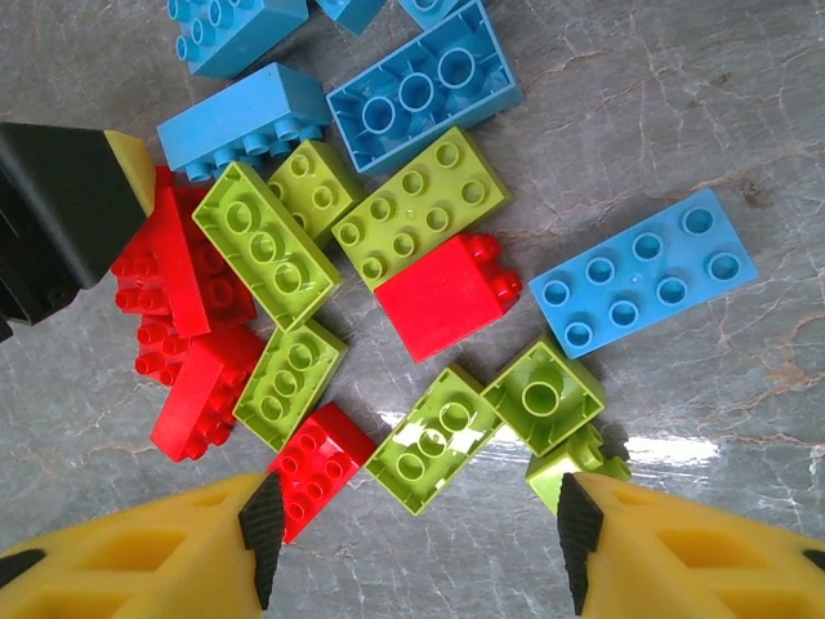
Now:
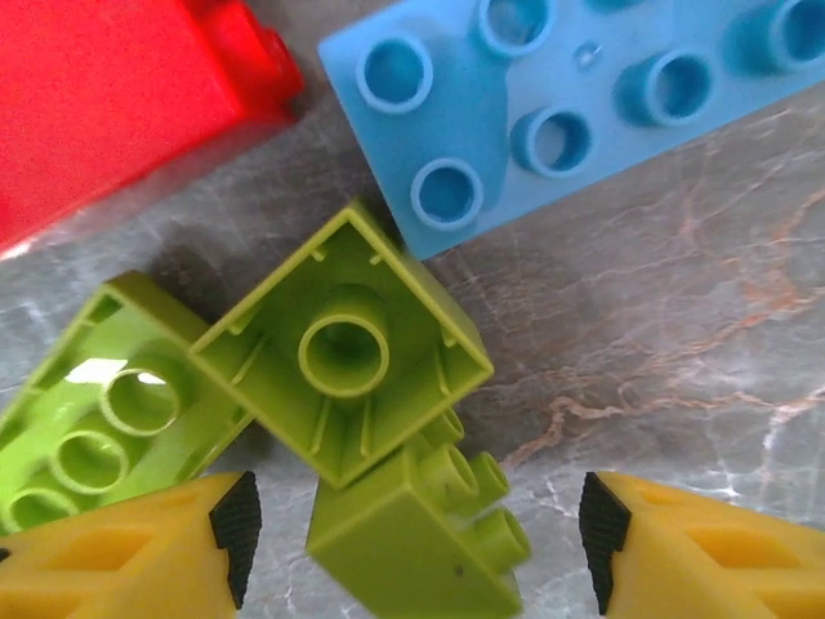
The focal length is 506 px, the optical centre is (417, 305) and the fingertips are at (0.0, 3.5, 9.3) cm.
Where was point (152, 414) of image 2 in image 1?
[458, 423]
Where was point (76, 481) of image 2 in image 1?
[425, 452]
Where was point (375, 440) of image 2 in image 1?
[555, 437]
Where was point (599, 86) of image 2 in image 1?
[639, 291]
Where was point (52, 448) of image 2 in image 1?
[416, 436]
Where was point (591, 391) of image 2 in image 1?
[679, 427]
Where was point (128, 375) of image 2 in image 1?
[449, 406]
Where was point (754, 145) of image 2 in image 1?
[755, 297]
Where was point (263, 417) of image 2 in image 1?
[508, 424]
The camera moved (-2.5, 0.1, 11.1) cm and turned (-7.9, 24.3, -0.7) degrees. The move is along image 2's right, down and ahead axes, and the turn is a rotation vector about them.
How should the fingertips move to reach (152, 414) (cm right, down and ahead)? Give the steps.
Same point in image 1: (458, 423)
Lens distortion: small
Without the rotation = (458, 423) rotated by (7.9, -24.3, 0.7) degrees = (236, 354)
Parallax in x = 236 - 152 = 84 px
Pixels from centre = 236 - 417 = -181 px
Depth = (focal length * move right - pixels from centre * move ahead) / parallax = (506 * (-2.5) - (-181) * 11.1) / 84 = (-1265 - (-2009.1)) / 84 = 744.1 / 84 = 8.9 cm
Right of the camera = (x - centre x) * depth / focal length = (152 - 417) * 8.9 / 506 = -4.7 cm
Down from the camera = (y - centre y) * depth / focal length = (414 - 305) * 8.9 / 506 = 1.9 cm
From the fingertips = (right, down, depth) - fingertips = (-4.7, 1.9, 8.9) - (0.0, 3.5, 9.3) = (-4.7, -1.6, -0.4) cm
Would closing now pinch that exact spot? maybe
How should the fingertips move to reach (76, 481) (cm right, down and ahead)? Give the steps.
Same point in image 1: (425, 452)
Lens distortion: small
Without the rotation = (425, 452) rotated by (7.9, -24.3, 0.7) degrees = (200, 386)
Parallax in x = 200 - 76 = 124 px
Pixels from centre = 200 - 417 = -217 px
Depth = (focal length * move right - pixels from centre * move ahead) / parallax = (506 * (-2.5) - (-217) * 11.1) / 124 = (-1265 - (-2408.7)) / 124 = 1143.7 / 124 = 9.2 cm
Right of the camera = (x - centre x) * depth / focal length = (76 - 417) * 9.2 / 506 = -6.2 cm
Down from the camera = (y - centre y) * depth / focal length = (481 - 305) * 9.2 / 506 = 3.2 cm
From the fingertips = (right, down, depth) - fingertips = (-6.2, 3.2, 9.2) - (0.0, 3.5, 9.3) = (-6.2, -0.3, -0.1) cm
Would closing now pinch that exact spot? no
